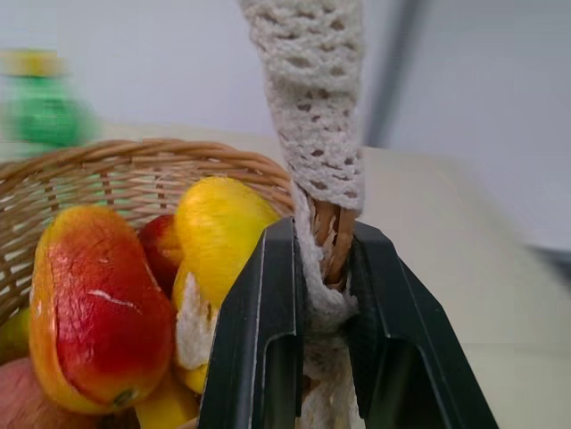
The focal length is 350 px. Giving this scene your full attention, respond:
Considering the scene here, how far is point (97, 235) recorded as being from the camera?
5.98 inches

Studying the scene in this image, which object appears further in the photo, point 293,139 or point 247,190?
point 247,190

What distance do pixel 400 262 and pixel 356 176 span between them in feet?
0.063

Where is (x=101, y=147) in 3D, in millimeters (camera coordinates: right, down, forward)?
(-109, -41, 212)

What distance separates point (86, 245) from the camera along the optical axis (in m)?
0.146

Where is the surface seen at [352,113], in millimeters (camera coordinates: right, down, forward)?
(13, -19, 66)

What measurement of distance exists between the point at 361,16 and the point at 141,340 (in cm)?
13.2

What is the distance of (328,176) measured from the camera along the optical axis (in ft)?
0.217

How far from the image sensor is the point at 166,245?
0.576ft

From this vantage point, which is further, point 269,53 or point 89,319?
point 89,319

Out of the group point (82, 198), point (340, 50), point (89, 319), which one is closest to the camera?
point (340, 50)

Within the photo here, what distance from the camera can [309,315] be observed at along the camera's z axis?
0.070m

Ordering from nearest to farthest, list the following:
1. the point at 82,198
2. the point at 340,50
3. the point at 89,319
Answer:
the point at 340,50 → the point at 89,319 → the point at 82,198

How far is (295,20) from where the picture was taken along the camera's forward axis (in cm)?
6.1

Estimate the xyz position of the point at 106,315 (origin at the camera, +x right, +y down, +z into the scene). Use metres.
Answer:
(-0.065, 0.038, 0.131)

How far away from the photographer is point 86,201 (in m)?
0.211

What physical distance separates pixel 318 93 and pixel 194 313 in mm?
114

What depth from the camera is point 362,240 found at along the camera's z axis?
7.3 cm

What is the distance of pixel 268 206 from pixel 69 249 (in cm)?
8.7

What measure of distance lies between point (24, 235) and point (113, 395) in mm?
115

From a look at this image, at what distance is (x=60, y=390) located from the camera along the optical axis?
0.122 metres

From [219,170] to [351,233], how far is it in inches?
6.33
